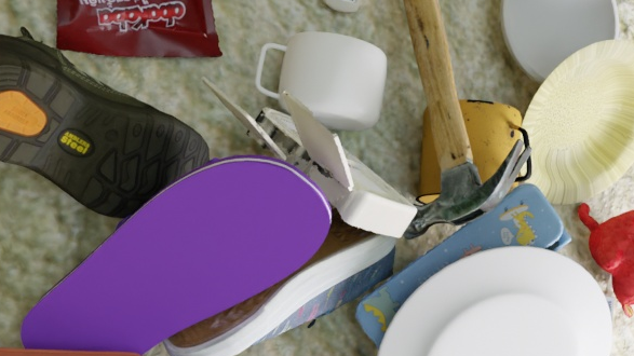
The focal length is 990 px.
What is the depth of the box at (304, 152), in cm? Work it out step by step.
Edge pixels: (206, 79), (377, 234)
Physical size across the line of sight ≈ 19.2 cm
Size in pixels = sqrt((377 - 206)^2 + (234 - 79)^2) = 231 px
Depth = focal length * physical size / size in pixels = 990 * 19.2 / 231 = 82.3 cm
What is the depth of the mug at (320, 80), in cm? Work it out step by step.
Edge pixels: (255, 78), (386, 78)
Physical size across the line of sight ≈ 11.8 cm
Size in pixels = 386 - 255 = 131 px
Depth = focal length * physical size / size in pixels = 990 * 11.8 / 131 = 89.2 cm
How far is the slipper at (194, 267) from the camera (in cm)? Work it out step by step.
Edge pixels: (22, 341), (317, 187)
Physical size across the line of sight ≈ 27.1 cm
Size in pixels = sqrt((317 - 22)^2 + (341 - 187)^2) = 333 px
Depth = focal length * physical size / size in pixels = 990 * 27.1 / 333 = 80.6 cm
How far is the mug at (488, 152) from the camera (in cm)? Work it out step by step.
Edge pixels: (421, 133), (523, 133)
Physical size across the line of sight ≈ 9.9 cm
Size in pixels = 523 - 421 = 102 px
Depth = focal length * physical size / size in pixels = 990 * 9.9 / 102 = 96.1 cm
